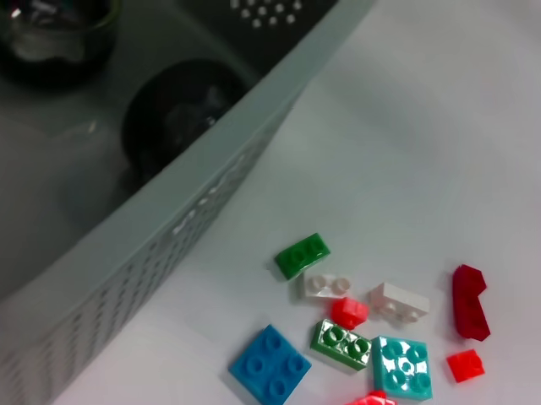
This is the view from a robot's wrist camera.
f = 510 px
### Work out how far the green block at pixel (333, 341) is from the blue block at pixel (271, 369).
Looks like 3.8 cm.

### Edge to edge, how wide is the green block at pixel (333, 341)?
That'd be about 1.7 cm.

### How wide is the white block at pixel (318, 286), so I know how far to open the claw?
About 1.4 cm across.

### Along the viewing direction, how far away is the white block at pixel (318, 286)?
Roughly 29.3 cm.

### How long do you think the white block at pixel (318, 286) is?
Best guess, 2.9 cm.

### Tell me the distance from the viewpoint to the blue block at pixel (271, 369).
26.3 cm, roughly.

